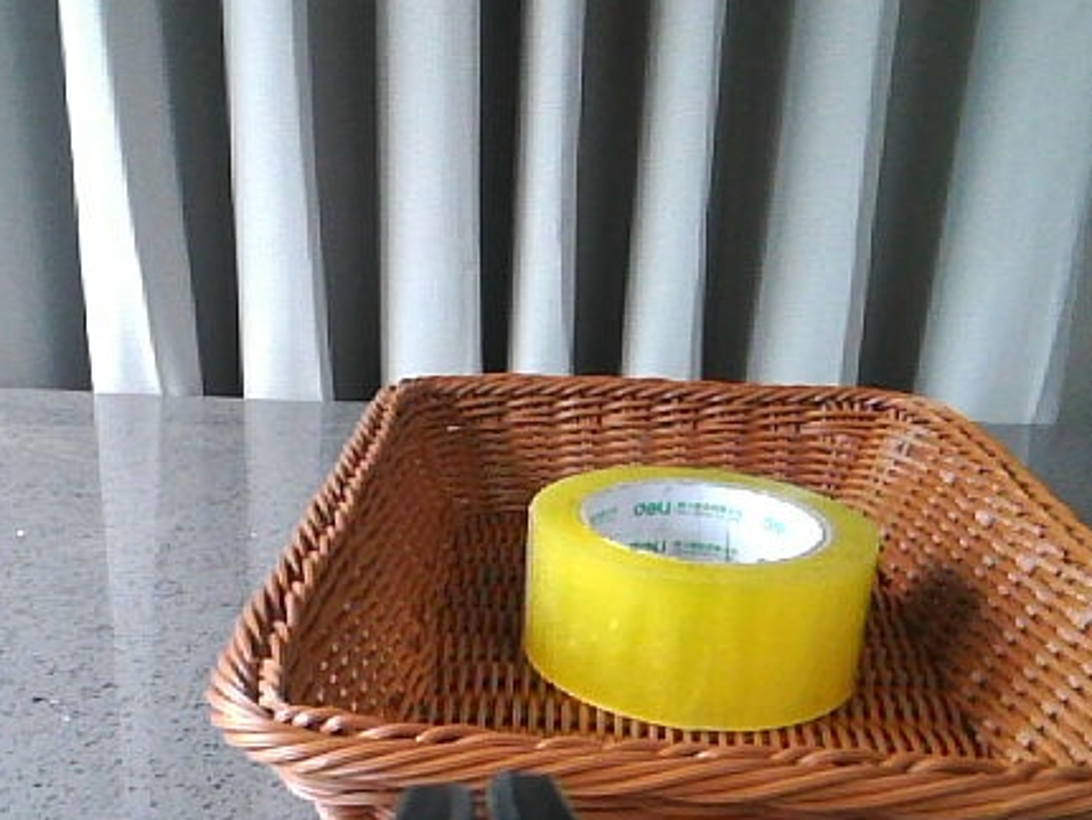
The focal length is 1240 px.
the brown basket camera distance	34.6 centimetres
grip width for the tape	10.6 centimetres
